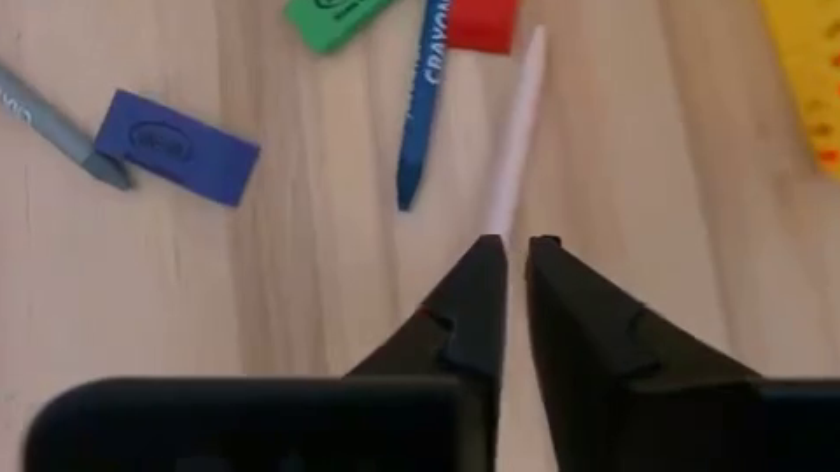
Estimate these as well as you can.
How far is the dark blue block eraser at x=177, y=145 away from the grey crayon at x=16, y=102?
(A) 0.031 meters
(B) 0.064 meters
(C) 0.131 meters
B
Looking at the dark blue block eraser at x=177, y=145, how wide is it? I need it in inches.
0.8 inches
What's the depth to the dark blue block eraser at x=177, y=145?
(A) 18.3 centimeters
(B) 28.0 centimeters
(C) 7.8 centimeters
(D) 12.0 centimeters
A
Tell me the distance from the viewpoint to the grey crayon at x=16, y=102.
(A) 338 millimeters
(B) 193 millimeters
B
